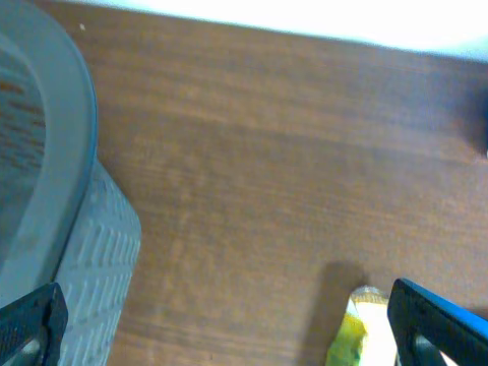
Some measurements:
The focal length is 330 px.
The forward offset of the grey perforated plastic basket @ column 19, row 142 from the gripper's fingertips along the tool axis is 8.8 in.
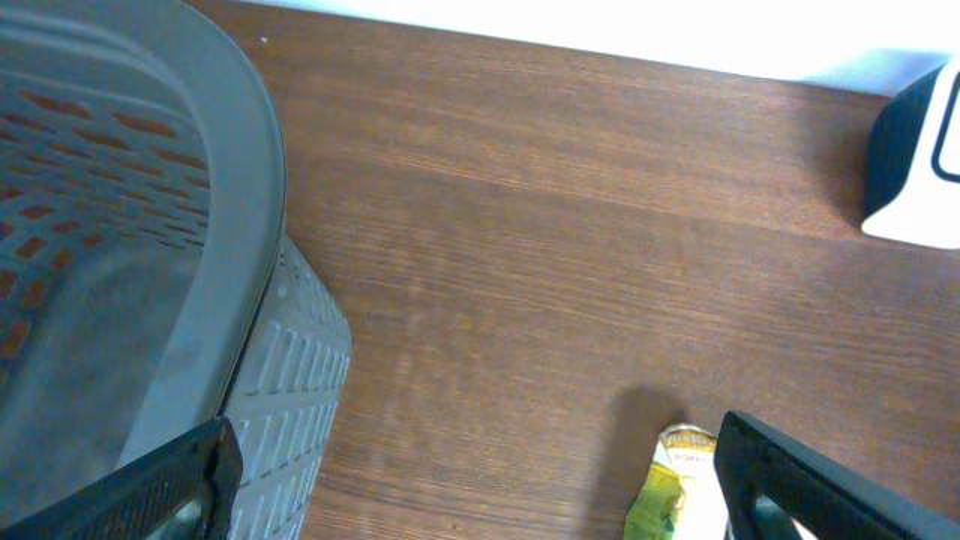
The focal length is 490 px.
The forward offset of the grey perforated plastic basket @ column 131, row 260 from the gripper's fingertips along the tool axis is 11.0 in.
